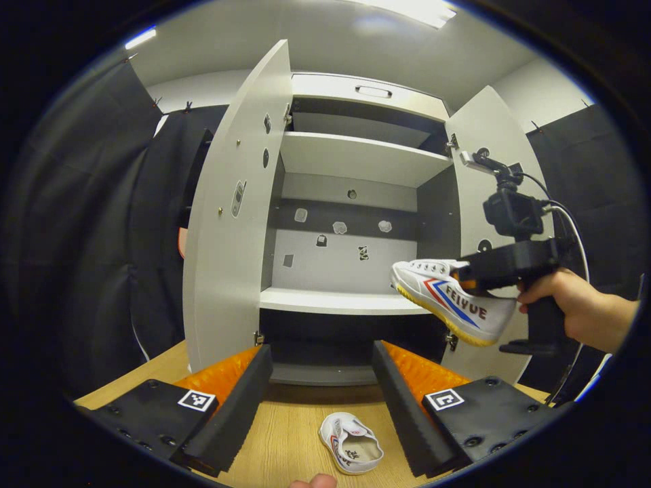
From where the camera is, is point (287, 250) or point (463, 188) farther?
point (287, 250)

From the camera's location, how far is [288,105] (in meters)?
0.469

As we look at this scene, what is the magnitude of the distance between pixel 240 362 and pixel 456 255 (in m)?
0.560

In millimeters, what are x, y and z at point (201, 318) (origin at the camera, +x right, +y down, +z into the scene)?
(-125, 85, 181)

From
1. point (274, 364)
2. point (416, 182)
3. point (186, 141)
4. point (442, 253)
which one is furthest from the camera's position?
point (186, 141)

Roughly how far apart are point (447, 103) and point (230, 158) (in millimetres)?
724

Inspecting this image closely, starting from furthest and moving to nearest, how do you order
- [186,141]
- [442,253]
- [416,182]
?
[186,141], [416,182], [442,253]

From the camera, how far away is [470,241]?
434 mm

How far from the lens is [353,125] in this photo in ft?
2.095

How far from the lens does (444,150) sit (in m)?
0.539

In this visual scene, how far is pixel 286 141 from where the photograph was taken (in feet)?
1.750

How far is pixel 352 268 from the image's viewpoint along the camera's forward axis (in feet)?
2.435

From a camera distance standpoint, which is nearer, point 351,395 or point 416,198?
point 351,395

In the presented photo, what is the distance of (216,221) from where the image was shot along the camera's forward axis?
0.692 feet

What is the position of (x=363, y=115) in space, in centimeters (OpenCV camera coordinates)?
(12.4, -46.5, 57.1)

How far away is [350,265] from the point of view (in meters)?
0.742

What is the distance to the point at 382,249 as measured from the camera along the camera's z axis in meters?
0.754

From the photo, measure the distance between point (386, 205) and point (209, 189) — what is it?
68.0cm

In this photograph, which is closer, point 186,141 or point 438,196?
point 438,196

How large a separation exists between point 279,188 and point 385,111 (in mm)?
445

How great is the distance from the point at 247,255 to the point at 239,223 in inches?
3.13

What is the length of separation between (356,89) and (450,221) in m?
0.532

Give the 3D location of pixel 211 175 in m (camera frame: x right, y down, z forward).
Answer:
(-0.111, -0.077, 0.181)
